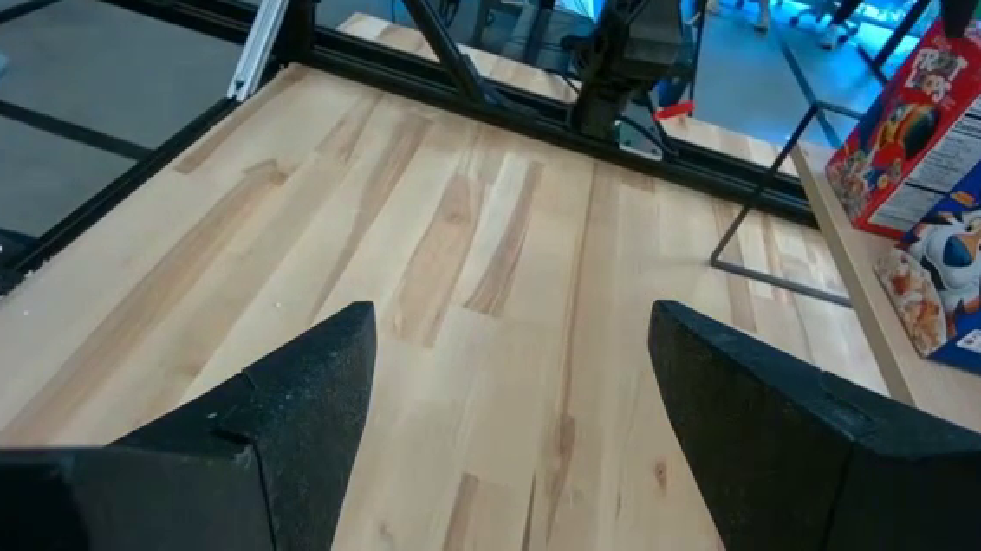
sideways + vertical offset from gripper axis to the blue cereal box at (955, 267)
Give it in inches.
9.2 in right, 2.3 in down
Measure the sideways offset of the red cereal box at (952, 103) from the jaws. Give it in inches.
10.3 in right
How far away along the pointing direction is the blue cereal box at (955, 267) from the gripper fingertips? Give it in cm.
16.3 cm
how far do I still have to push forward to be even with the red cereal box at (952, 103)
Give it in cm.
22.8 cm
